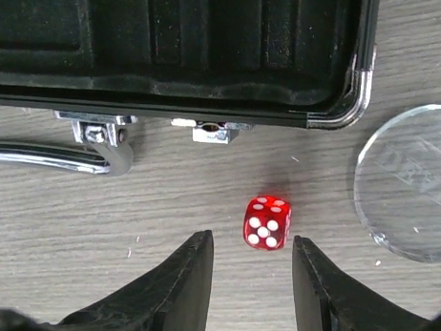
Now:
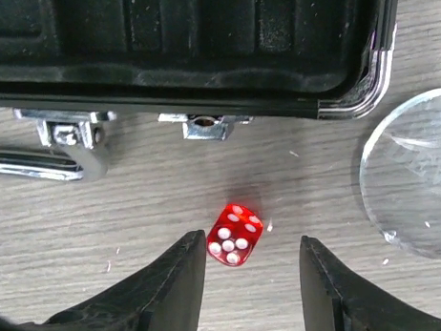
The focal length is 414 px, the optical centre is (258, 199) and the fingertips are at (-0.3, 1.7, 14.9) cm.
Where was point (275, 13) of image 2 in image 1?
[279, 34]
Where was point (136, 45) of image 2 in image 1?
[158, 59]
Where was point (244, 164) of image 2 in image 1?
[251, 166]
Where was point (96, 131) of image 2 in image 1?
[120, 131]
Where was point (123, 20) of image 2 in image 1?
[149, 37]
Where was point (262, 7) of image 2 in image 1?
[267, 28]
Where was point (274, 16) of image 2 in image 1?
[278, 37]
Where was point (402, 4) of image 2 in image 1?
[392, 28]
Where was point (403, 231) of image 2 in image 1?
[393, 235]
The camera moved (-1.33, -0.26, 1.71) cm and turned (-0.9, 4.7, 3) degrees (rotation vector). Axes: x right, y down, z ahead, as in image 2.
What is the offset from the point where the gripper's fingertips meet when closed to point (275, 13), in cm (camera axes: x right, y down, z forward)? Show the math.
Match in image 1: (279, 34)
Lens distortion: small
Corrected for the turn = (279, 34) rotated by (0.9, -4.7, -3) degrees = (236, 26)
Shift in x = 236 - 275 = -39 px
Pixels from centre = 236 - 258 = -22 px
Depth = (focal length * move right - pixels from centre * move ahead) / shift = (414 * (-1.33) - (-22) * 1.71) / (-39) = (-550.62 - (-37.62)) / (-39) = -513 / (-39) = 13.2 cm
Right of the camera = (x - centre x) * depth / focal length = (275 - 258) * 13.2 / 414 = 0.5 cm
Down from the camera = (y - centre y) * depth / focal length = (13 - 199) * 13.2 / 414 = -5.9 cm
From the fingertips = (right, down, depth) - fingertips = (0.5, -5.9, 13.2) - (-0.3, 1.7, 14.9) = (0.8, -7.6, -1.7) cm
Would the fingertips close on that exact spot? no
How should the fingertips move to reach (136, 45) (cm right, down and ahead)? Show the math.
Match in image 1: (158, 59)
Lens distortion: small
Corrected for the turn = (158, 59) rotated by (0.9, -4.7, -3) degrees = (113, 55)
Shift in x = 113 - 136 = -23 px
Pixels from centre = 113 - 258 = -145 px
Depth = (focal length * move right - pixels from centre * move ahead) / shift = (414 * (-1.33) - (-145) * 1.71) / (-23) = (-550.62 - (-247.95)) / (-23) = -302.67 / (-23) = 13.2 cm
Right of the camera = (x - centre x) * depth / focal length = (136 - 258) * 13.2 / 414 = -3.9 cm
Down from the camera = (y - centre y) * depth / focal length = (45 - 199) * 13.2 / 414 = -4.9 cm
From the fingertips = (right, down, depth) - fingertips = (-3.9, -4.9, 13.2) - (-0.3, 1.7, 14.9) = (-3.6, -6.6, -1.7) cm
Would the fingertips close on that exact spot? no
